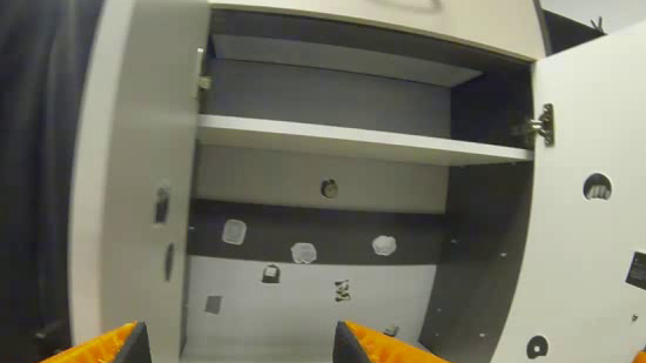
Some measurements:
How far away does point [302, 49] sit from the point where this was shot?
around 0.542 m

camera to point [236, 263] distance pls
around 0.635 m

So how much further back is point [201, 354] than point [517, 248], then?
around 0.105 m

